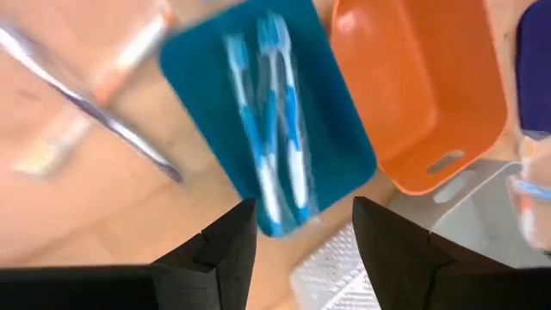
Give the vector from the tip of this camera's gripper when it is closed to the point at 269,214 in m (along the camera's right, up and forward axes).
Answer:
(-0.017, -0.030, 0.132)

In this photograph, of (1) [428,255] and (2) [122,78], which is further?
(2) [122,78]

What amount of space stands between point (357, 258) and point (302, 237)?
81 millimetres

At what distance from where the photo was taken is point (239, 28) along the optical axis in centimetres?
24.4

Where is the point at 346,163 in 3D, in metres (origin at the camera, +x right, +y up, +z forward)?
(0.071, -0.005, 0.288)

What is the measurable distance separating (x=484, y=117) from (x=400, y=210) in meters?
0.134

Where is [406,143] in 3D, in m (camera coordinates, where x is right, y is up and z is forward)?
(0.158, 0.018, 0.339)

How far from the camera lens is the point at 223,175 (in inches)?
11.41

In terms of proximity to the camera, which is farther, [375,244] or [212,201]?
[212,201]

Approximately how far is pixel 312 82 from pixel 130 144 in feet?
0.587

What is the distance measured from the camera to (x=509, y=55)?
362mm

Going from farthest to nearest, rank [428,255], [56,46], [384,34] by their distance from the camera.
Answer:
[384,34] > [56,46] > [428,255]

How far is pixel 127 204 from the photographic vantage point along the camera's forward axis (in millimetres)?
267

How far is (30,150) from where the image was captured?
23.4cm

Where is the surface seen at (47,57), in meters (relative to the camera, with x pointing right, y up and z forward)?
(-0.188, 0.082, 0.225)

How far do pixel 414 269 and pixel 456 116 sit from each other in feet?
1.045

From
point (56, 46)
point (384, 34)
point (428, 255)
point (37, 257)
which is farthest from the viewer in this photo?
point (384, 34)

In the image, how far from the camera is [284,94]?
25.5 cm

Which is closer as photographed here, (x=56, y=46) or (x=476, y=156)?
(x=56, y=46)

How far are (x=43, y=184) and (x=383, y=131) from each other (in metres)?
0.347

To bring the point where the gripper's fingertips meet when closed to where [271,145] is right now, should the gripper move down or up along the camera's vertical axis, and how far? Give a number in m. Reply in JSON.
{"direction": "up", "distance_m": 0.030}

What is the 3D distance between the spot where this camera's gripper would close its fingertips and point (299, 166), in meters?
0.135

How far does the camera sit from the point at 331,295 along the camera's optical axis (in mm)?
355

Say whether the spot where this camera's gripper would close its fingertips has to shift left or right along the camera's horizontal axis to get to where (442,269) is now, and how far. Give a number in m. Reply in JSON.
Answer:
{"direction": "right", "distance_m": 0.024}

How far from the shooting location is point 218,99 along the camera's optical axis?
0.268m

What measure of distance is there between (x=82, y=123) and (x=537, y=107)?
1.845ft

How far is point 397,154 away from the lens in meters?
0.335
